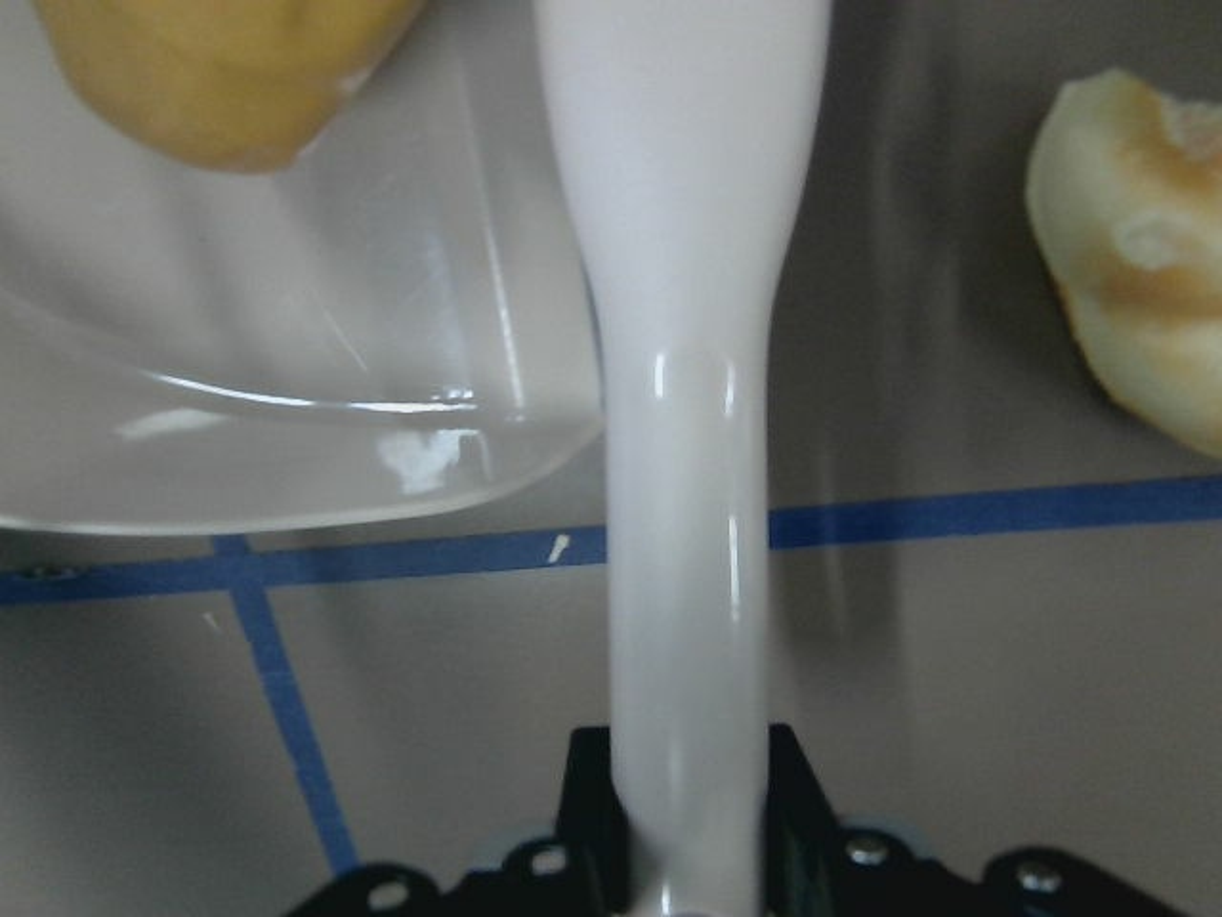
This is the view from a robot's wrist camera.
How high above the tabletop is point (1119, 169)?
1.0 inches.

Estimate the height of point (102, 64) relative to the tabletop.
1.0 inches.

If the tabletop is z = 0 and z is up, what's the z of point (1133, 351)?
0.9 inches.

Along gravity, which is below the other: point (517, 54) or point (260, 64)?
Point (517, 54).

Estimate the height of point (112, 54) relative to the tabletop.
1.1 inches.

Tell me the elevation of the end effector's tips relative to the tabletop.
2.0 inches.

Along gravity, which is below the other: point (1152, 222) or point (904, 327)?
Point (904, 327).

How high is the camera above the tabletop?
7.0 inches.

